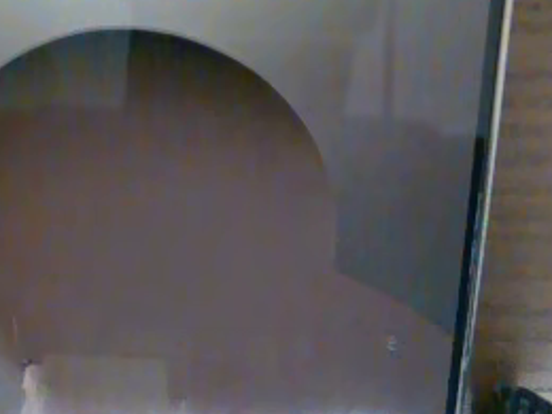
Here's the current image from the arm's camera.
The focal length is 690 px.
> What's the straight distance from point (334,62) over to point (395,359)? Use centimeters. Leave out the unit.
4.1
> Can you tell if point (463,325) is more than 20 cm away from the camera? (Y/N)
N
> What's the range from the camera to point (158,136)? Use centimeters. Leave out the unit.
8.1
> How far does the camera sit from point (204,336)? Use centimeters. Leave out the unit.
9.2
